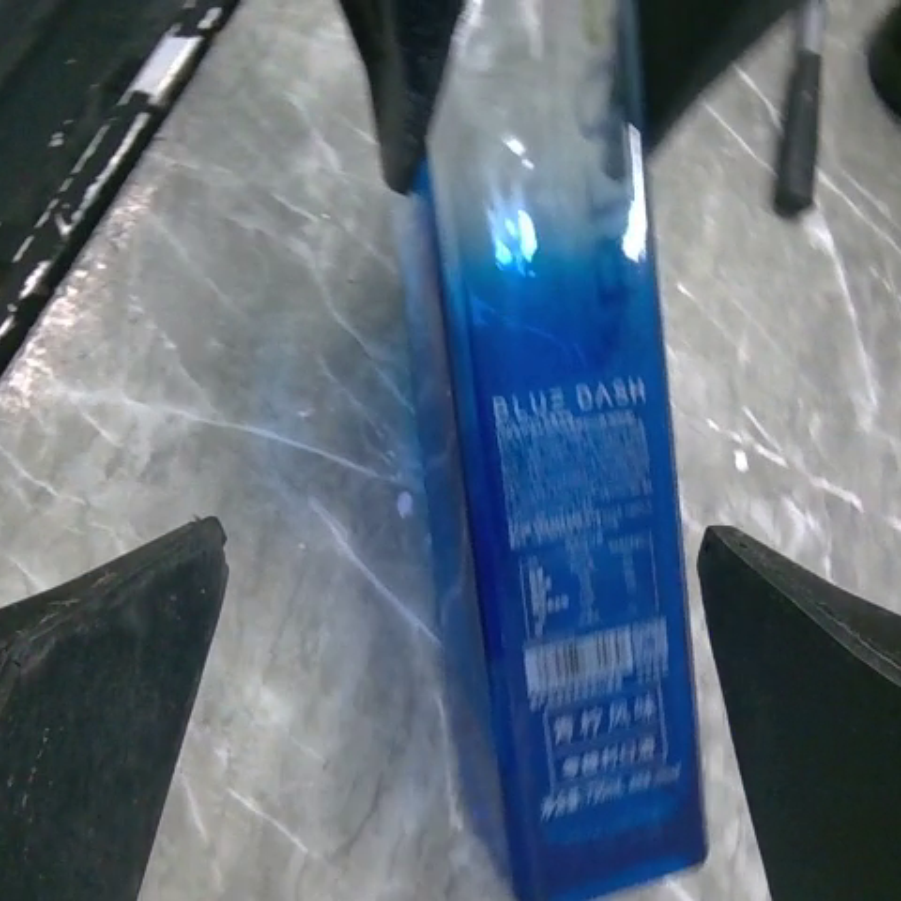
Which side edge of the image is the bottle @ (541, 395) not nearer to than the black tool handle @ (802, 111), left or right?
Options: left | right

right

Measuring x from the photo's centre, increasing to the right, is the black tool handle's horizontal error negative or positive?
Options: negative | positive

positive

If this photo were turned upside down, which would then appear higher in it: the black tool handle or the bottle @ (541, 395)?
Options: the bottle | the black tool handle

the bottle

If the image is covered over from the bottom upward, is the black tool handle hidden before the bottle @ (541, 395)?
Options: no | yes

no

